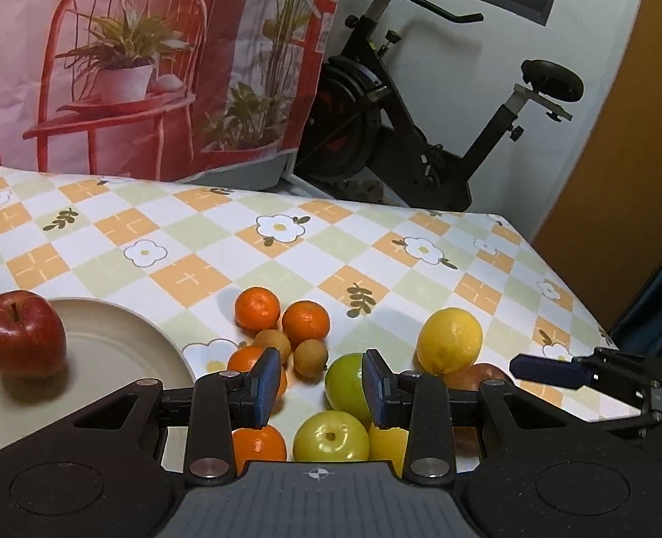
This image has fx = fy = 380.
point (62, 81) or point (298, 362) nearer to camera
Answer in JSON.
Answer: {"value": "point (298, 362)"}
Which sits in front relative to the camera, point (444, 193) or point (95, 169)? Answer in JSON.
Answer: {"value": "point (95, 169)"}
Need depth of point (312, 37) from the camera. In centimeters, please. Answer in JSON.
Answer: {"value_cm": 106.2}
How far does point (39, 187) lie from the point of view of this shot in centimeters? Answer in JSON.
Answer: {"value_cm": 37.0}
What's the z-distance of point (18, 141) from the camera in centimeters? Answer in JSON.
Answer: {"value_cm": 52.8}
